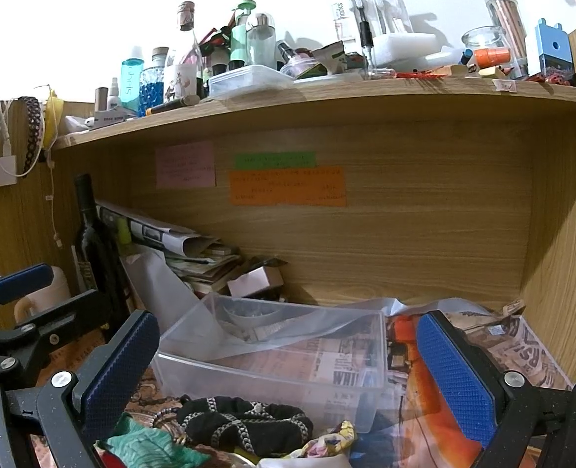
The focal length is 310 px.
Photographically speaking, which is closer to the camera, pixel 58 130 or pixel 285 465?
pixel 285 465

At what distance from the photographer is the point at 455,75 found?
20.5 centimetres

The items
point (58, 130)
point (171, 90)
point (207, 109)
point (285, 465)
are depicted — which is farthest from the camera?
point (58, 130)

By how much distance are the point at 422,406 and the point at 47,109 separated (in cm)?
69.3

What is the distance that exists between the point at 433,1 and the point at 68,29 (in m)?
0.993

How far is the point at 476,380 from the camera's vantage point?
6.5cm

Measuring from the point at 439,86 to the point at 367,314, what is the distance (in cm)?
29.6

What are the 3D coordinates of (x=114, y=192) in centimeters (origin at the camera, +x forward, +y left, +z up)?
(56.8, 36.8, 8.6)

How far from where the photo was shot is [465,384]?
0.230 ft

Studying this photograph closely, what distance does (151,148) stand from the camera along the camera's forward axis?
1.895ft

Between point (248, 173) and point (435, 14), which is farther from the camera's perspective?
point (248, 173)

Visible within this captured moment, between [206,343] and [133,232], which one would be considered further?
[133,232]

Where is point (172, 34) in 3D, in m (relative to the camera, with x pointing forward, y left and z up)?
(0.509, 0.244, 0.418)

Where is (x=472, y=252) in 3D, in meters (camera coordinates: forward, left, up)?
(0.427, -0.297, -0.030)

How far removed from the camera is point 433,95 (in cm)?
22.0

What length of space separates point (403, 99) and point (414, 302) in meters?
0.351

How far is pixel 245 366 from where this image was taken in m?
0.392

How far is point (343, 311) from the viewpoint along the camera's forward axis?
40.3 cm

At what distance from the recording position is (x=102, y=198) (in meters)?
0.537

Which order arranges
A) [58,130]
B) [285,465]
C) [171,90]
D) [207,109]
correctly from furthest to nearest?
[58,130], [171,90], [207,109], [285,465]

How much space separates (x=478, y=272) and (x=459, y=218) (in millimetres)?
99

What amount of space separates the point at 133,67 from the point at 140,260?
335mm

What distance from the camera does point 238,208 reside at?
0.547 m
